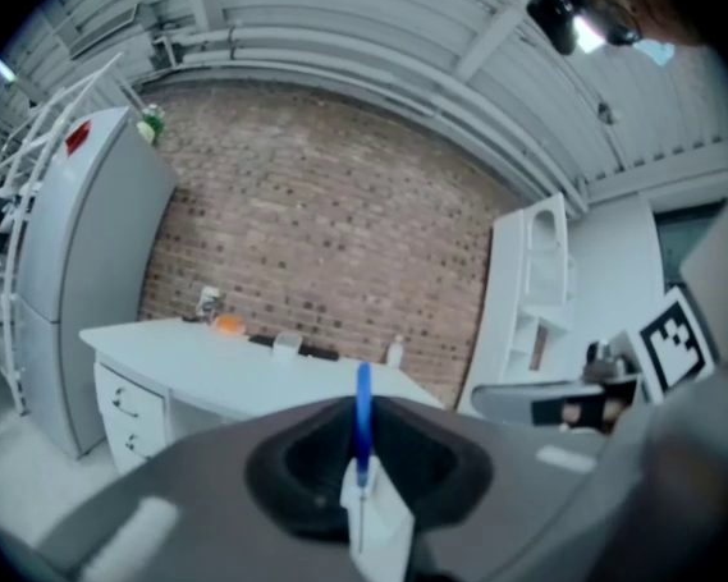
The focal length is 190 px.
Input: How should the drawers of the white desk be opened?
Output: Grip the dark handle on the front and pull it straight out gently.
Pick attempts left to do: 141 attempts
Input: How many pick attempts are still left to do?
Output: 141 attempts
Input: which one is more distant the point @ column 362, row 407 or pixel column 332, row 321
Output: pixel column 332, row 321
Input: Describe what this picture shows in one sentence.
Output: A wide-angle view from a gripper shows a room with a brick-patterned wall, a white desk with drawers, a tall grey fridge on the left and white shelving on the right, with a thin blue item close to the camera.
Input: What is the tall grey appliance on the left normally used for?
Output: It looks like a refrigerator, which is used to keep food and drinks cold.
